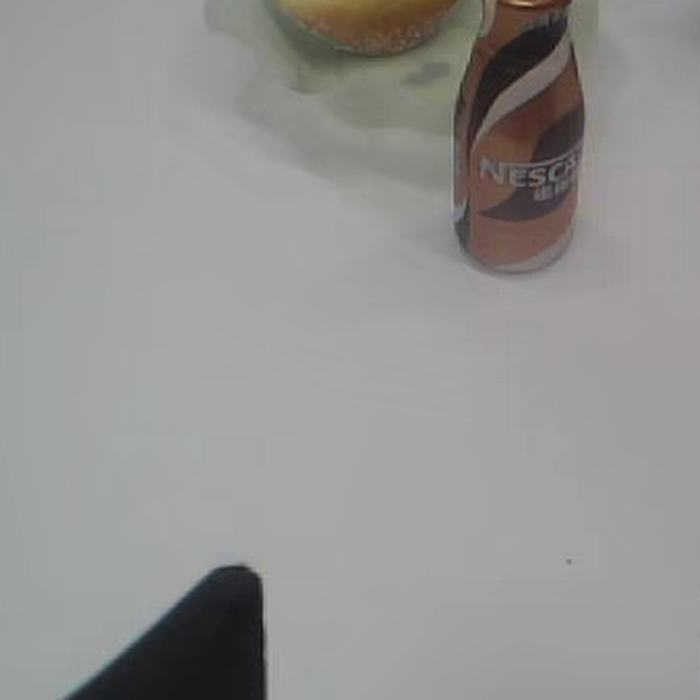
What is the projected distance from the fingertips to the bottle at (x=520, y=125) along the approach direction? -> 32.5 cm.
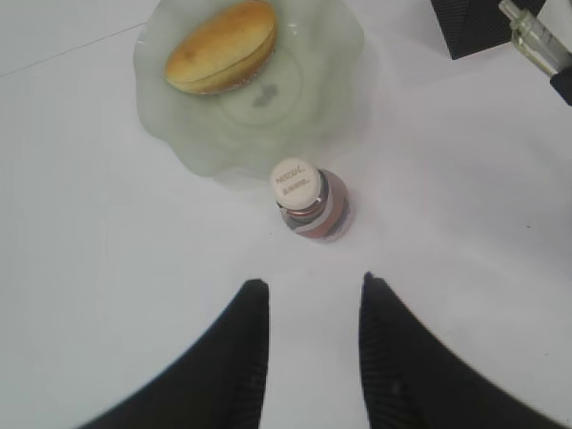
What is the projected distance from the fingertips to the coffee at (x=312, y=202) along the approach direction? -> 17.4 cm.
